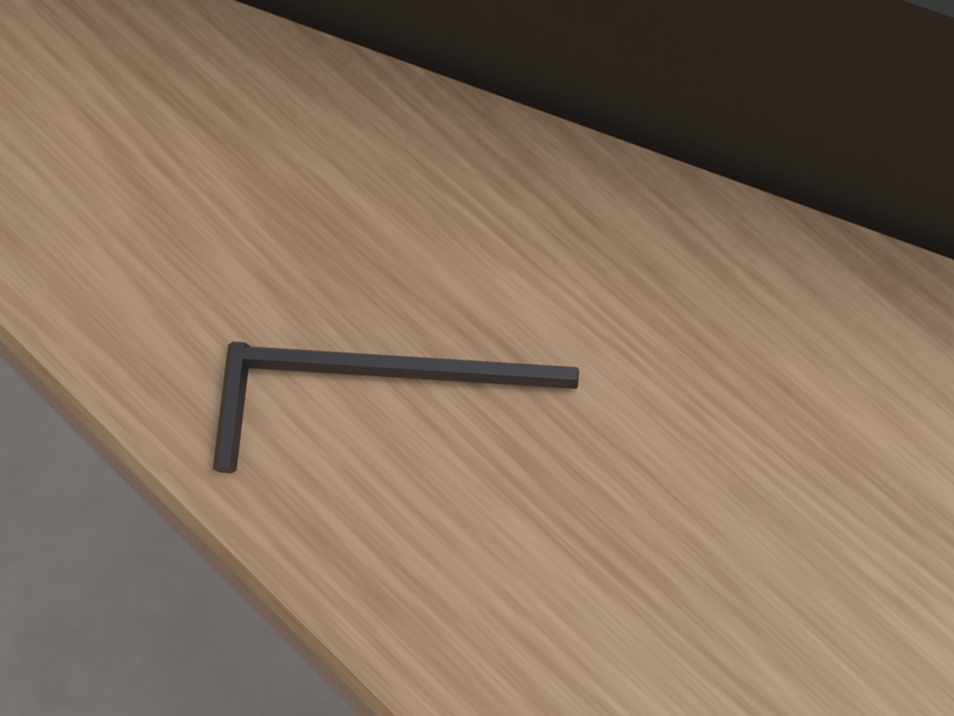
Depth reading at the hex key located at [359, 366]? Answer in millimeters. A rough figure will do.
about 332 mm
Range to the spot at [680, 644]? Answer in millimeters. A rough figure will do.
about 317 mm
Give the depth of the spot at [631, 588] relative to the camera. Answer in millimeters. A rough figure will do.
about 320 mm
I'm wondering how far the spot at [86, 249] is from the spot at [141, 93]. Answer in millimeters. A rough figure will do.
about 37 mm
